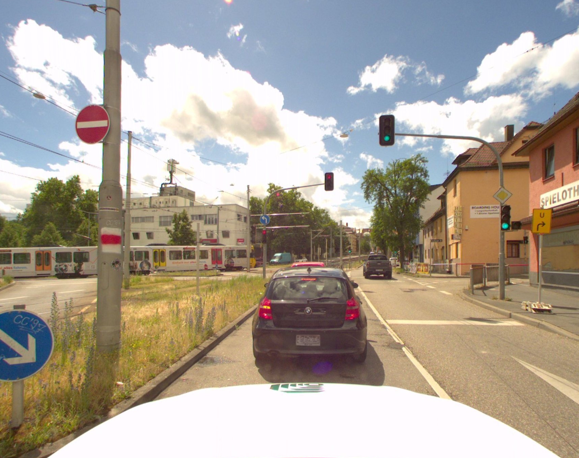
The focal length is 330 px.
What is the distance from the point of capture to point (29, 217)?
68360 millimetres

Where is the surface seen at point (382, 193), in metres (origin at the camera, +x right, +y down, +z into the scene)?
(11.03, -3.95, 39.48)

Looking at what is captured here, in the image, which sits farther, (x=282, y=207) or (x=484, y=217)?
(x=282, y=207)

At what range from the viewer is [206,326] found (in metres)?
6.11

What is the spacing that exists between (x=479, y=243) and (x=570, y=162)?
14.6 meters

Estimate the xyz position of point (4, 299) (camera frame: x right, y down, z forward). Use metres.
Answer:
(-11.92, 2.94, 13.64)

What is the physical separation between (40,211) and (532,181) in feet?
276

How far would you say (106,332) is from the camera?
15.8 feet

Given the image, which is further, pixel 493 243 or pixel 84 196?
pixel 84 196

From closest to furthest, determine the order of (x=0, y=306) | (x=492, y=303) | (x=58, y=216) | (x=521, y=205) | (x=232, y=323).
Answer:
(x=232, y=323), (x=492, y=303), (x=0, y=306), (x=521, y=205), (x=58, y=216)

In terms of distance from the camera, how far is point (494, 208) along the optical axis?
25.9 m

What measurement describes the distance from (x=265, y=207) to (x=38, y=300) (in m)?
65.1

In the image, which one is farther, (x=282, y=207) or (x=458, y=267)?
(x=282, y=207)

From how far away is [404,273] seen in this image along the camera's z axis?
102 feet

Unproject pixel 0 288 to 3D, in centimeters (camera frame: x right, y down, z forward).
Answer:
(-1583, 325, 1794)

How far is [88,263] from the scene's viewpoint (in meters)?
35.7

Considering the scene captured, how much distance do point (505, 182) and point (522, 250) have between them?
210 inches

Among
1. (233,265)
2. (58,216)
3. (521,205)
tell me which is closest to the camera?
(521,205)

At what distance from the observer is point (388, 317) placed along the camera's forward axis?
8.44 metres

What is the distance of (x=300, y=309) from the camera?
440 centimetres

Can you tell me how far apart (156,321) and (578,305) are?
37.5 ft

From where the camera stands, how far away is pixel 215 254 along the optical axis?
142 ft

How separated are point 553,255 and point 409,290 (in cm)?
578
